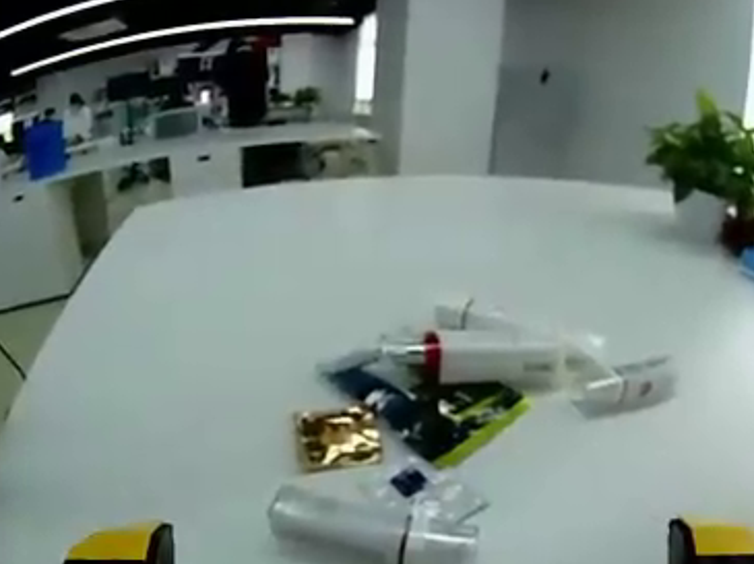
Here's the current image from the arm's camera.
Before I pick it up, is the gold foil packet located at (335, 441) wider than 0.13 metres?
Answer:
nope
